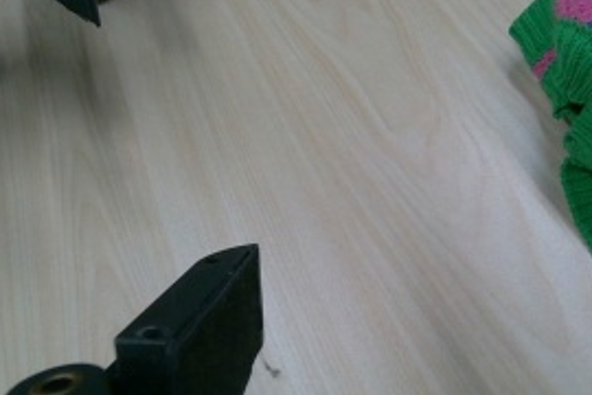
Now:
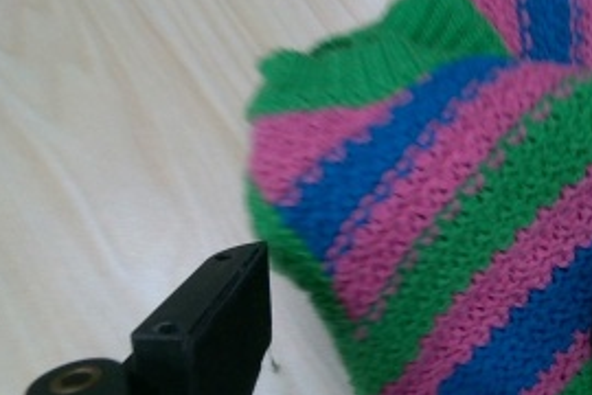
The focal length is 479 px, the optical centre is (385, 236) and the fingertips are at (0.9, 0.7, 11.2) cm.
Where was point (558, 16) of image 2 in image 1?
out of view
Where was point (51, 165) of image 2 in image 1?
[338, 66]
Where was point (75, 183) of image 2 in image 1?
[356, 77]
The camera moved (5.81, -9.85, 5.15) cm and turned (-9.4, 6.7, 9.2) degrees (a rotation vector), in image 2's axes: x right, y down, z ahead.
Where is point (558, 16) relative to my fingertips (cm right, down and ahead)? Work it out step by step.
Same point in image 1: out of view, so can't triangulate
Estimated depth ~ 13.3 cm
Right of the camera = (x - centre x) * depth / focal length = (558 - 385) * 13.3 / 479 = 4.8 cm
Down from the camera = (y - centre y) * depth / focal length = (16 - 236) * 13.3 / 479 = -6.1 cm
From the fingertips = (right, down, depth) - fingertips = (4.8, -6.1, 13.3) - (0.9, 0.7, 11.2) = (3.9, -6.8, 2.1) cm
Between the fingers? no
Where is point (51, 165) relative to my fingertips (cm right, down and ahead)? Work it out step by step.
Same point in image 1: (338, 66)
Lens distortion: small
Without the rotation = (338, 66) rotated by (9.4, -6.7, -9.2) degrees = (239, -18)
Parallax in x = 239 - 51 = 188 px
Pixels from centre = 239 - 385 = -146 px
Depth = (focal length * move right - pixels from centre * move ahead) / parallax = (479 * 5.81 - (-146) * 5.15) / 188 = (2782.99 - (-751.9)) / 188 = 3534.89 / 188 = 18.8 cm
Right of the camera ~ -13.3 cm
Down from the camera ~ -2.8 cm
From the fingertips = (right, down, depth) - fingertips = (-13.3, -2.8, 18.8) - (0.9, 0.7, 11.2) = (-14.2, -3.5, 7.6) cm
Between the fingers? no
